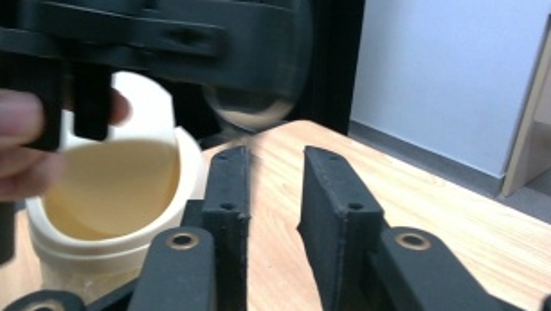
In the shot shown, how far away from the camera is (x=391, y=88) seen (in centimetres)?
178.8

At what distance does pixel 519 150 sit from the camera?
147.7cm

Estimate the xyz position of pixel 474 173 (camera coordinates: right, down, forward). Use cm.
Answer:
(78.4, 7.2, 162.0)

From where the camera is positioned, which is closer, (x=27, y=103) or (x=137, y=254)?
(x=27, y=103)

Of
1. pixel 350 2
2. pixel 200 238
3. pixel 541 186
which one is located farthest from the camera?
pixel 541 186

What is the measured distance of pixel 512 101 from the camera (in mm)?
1433

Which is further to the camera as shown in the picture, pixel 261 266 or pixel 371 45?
pixel 371 45

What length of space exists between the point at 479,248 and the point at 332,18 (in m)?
1.283

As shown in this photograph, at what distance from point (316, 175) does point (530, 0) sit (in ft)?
4.983

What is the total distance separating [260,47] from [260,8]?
0.43 inches

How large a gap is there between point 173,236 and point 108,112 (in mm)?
109

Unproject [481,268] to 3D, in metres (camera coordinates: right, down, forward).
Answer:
(0.204, 0.113, 0.407)

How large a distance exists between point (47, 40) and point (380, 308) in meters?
0.103

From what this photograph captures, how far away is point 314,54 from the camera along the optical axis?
1.601m

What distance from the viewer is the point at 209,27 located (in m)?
0.110

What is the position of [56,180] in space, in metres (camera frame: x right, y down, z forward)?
(-0.095, 0.011, 0.161)

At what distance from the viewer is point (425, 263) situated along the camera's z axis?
6.4 centimetres

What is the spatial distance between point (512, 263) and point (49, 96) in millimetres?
445

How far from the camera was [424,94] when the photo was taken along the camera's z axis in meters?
1.677

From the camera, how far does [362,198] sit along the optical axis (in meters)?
0.081

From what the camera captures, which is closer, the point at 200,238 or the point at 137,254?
the point at 200,238

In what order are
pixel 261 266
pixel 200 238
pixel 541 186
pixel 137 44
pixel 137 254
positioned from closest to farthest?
pixel 200 238, pixel 137 44, pixel 137 254, pixel 261 266, pixel 541 186

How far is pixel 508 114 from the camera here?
1457 mm
